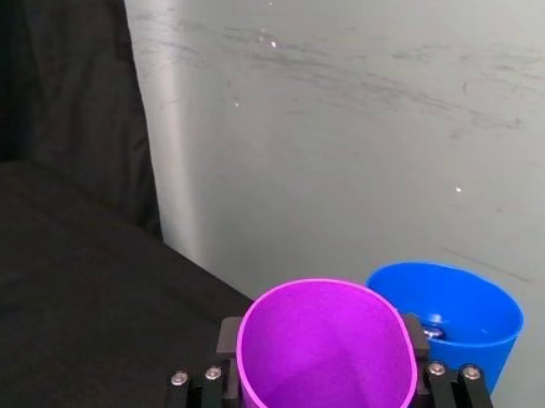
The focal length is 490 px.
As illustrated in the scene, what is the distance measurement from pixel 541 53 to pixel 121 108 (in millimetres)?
674

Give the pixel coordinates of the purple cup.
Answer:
(324, 362)

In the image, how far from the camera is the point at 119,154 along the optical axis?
90.3 centimetres

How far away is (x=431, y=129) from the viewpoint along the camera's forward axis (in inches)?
23.84

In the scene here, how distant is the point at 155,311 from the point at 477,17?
0.456 metres

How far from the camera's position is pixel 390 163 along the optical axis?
26.15 inches

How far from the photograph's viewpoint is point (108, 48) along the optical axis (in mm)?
828

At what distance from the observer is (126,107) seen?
0.877 metres

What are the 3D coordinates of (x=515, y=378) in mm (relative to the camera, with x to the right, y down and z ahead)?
(324, 233, 652)

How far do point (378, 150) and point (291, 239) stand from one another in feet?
0.864

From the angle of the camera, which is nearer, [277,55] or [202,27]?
[277,55]

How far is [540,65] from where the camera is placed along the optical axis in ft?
1.617

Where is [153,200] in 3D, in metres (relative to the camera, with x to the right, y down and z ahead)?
(-0.233, -0.008, 0.967)

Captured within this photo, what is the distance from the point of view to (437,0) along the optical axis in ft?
1.779

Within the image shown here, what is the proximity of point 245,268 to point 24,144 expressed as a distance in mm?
463

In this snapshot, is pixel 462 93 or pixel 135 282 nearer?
pixel 135 282

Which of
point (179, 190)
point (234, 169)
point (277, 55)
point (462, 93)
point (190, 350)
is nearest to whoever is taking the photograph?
point (190, 350)

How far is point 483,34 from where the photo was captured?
0.522 metres
